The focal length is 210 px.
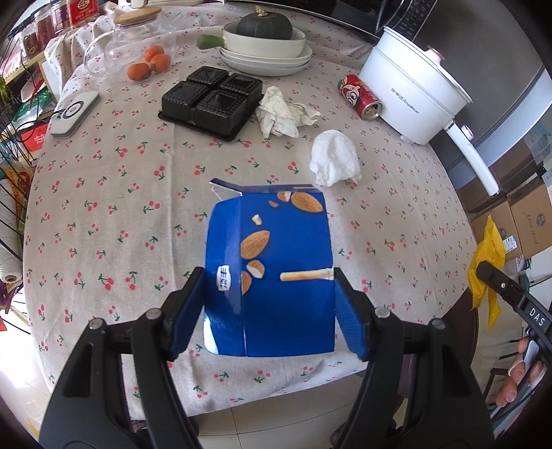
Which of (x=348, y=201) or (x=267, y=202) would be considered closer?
(x=267, y=202)

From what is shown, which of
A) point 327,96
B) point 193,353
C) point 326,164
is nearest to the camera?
point 193,353

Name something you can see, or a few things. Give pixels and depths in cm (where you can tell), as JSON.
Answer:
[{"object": "red can", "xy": [361, 96], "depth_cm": 29.6}, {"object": "crumpled paper wad", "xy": [280, 113], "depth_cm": 22.1}, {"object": "white tissue", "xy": [334, 156], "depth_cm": 22.1}, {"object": "white electric pot", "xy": [410, 94], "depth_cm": 25.8}, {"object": "squash", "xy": [264, 26]}, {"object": "wire rack", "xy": [10, 172]}]

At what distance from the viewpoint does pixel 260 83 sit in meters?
0.247

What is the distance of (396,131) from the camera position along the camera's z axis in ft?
1.158

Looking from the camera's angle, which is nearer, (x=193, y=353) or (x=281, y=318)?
(x=281, y=318)

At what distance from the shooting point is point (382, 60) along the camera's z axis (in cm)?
26.4

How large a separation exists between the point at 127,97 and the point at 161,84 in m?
0.060

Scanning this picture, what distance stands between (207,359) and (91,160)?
255 mm

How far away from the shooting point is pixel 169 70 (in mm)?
280

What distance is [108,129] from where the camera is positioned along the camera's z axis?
0.209m

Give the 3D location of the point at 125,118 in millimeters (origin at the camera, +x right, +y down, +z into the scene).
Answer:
(-195, -137, 222)

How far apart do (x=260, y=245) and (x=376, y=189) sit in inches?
8.43

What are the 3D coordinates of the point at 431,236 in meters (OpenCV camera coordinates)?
(0.246, 0.028, 0.248)

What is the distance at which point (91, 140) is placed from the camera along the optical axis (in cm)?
19.7

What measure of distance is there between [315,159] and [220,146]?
0.357ft

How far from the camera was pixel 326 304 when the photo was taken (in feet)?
0.321

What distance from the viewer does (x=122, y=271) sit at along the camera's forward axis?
157mm
